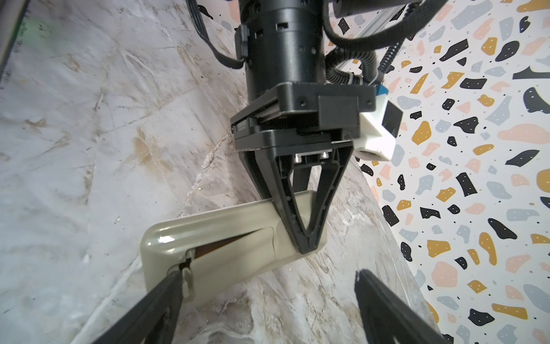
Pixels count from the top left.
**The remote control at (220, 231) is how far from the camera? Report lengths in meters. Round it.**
Approximately 0.12 m.

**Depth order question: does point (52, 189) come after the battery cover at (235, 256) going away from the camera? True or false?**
True.

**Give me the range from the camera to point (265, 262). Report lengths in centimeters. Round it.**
Approximately 13 cm.

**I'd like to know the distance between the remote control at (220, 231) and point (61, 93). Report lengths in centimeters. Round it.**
Approximately 21 cm.

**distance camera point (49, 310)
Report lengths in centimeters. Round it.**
Approximately 12 cm.

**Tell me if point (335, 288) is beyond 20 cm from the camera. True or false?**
True.

